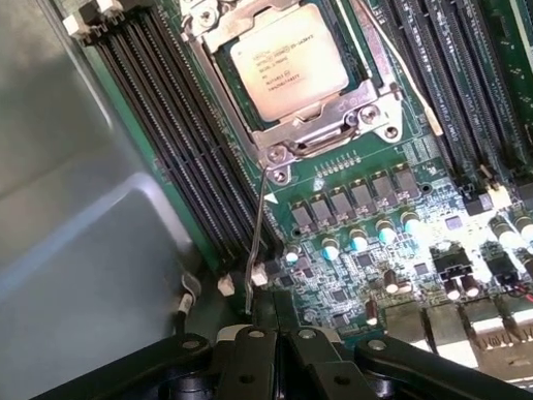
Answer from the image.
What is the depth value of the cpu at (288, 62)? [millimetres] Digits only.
176
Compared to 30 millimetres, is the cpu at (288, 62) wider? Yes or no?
Yes
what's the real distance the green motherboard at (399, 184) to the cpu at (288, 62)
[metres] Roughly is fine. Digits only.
0.08
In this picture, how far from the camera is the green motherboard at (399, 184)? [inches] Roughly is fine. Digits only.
7
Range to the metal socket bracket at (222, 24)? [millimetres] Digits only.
176
